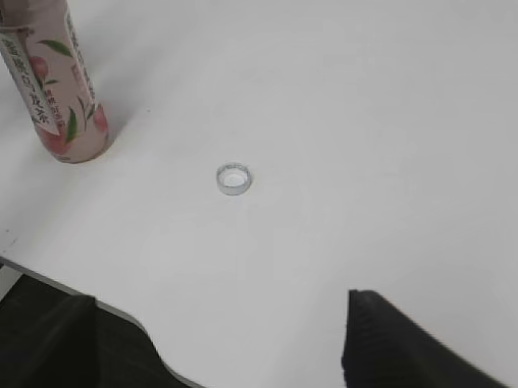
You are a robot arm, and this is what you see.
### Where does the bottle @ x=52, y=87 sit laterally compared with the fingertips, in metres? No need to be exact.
left by 0.13

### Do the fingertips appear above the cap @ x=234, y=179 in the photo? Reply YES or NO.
NO

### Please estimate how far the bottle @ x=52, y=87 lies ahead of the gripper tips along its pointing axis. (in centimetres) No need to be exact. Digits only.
30

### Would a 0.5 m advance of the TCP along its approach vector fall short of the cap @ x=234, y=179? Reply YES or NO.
NO

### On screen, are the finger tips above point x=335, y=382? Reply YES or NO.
YES

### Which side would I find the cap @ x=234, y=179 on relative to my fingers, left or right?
right

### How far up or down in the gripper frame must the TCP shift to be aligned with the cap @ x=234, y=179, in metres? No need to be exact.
down by 0.07

